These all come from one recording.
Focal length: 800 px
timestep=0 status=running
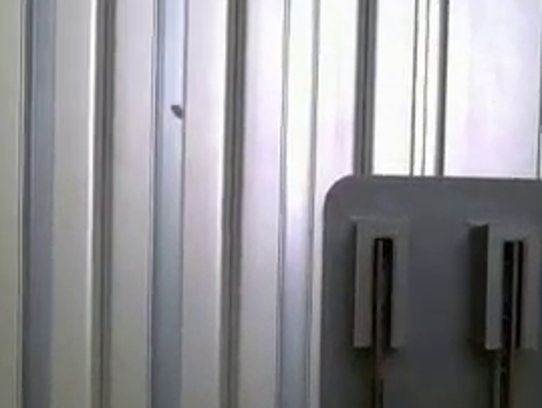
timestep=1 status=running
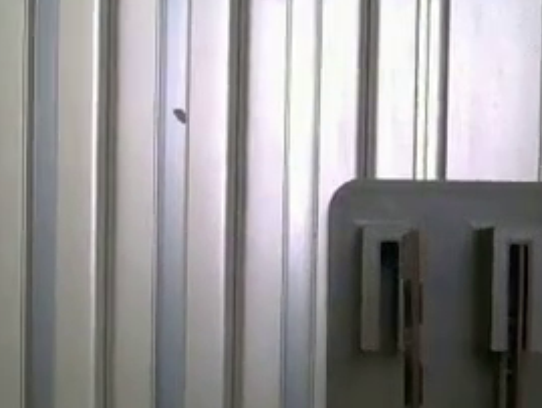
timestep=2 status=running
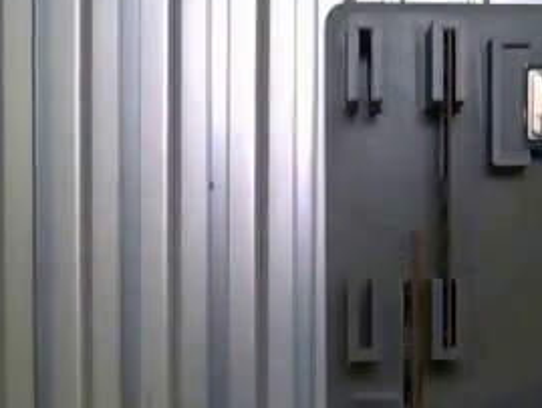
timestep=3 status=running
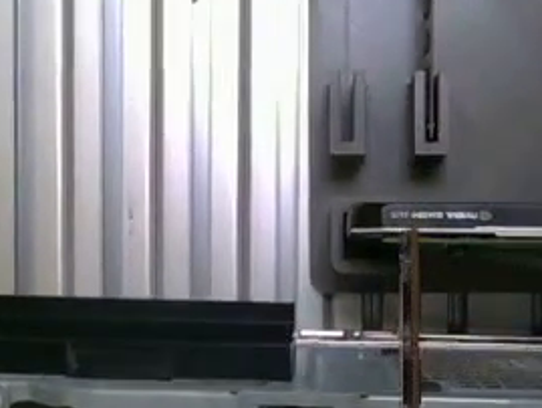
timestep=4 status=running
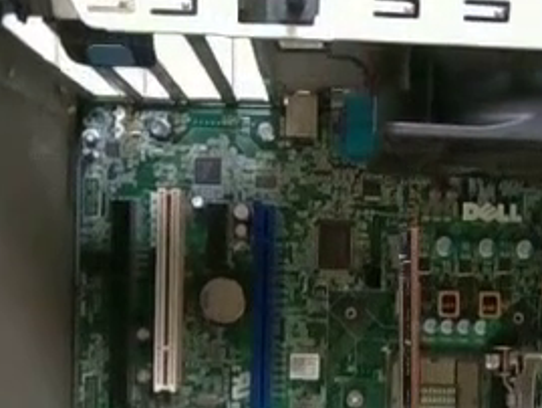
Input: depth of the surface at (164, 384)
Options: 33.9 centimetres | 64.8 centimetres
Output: 33.9 centimetres
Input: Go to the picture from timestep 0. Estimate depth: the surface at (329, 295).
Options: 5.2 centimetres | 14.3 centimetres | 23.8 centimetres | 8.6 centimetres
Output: 23.8 centimetres
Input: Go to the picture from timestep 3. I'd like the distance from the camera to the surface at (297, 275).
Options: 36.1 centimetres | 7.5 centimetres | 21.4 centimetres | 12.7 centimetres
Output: 36.1 centimetres
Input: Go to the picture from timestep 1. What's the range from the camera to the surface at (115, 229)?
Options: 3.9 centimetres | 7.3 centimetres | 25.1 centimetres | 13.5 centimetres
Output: 25.1 centimetres
